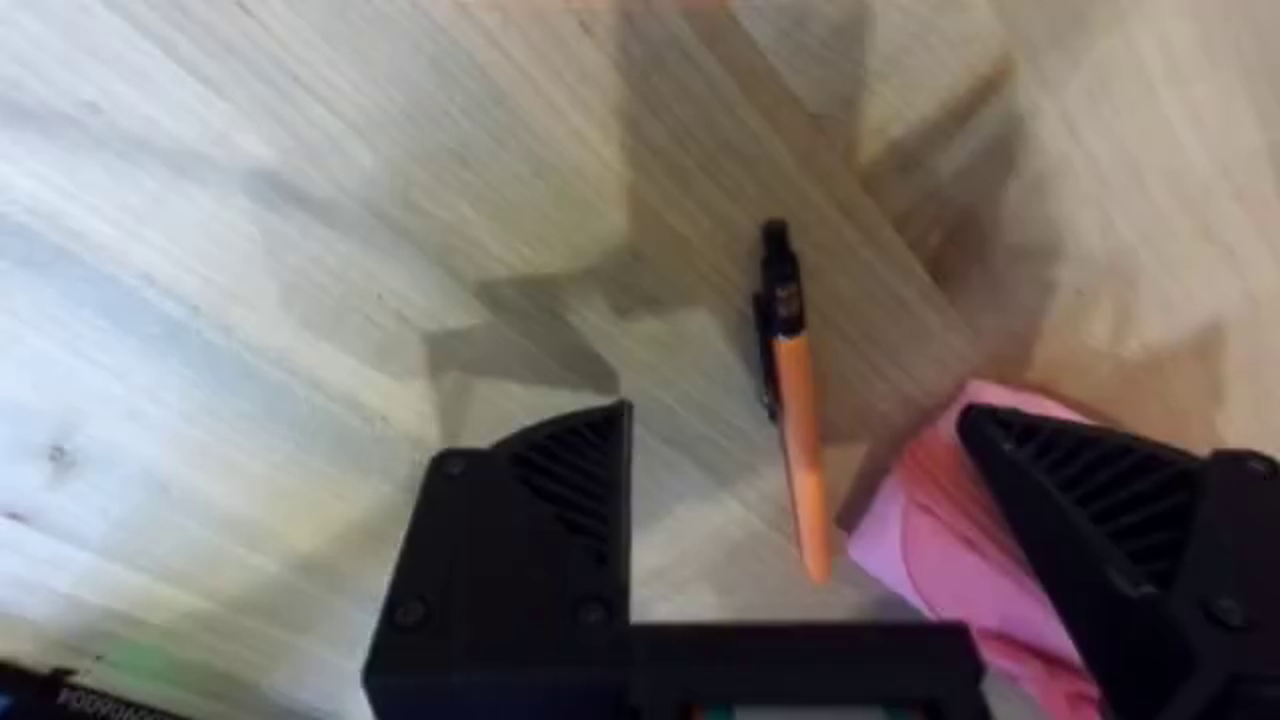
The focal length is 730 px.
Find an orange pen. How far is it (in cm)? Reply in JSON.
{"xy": [781, 299], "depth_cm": 19.3}
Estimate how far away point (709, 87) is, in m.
0.170
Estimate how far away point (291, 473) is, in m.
0.209
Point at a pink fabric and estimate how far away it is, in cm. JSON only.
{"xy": [931, 541], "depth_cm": 21.1}
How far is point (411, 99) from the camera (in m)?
0.160
